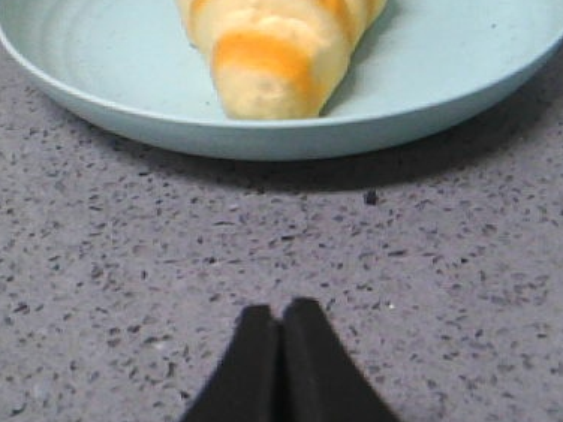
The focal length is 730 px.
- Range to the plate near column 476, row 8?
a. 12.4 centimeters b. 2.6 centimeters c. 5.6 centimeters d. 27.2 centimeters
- d. 27.2 centimeters
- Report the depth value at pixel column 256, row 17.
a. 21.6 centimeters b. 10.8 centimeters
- a. 21.6 centimeters
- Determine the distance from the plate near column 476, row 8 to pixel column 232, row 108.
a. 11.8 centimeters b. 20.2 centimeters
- a. 11.8 centimeters
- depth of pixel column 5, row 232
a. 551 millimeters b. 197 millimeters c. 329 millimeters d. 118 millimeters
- b. 197 millimeters
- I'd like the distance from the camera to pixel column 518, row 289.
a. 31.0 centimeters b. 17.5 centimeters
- b. 17.5 centimeters
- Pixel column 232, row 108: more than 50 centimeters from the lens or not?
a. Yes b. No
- b. No
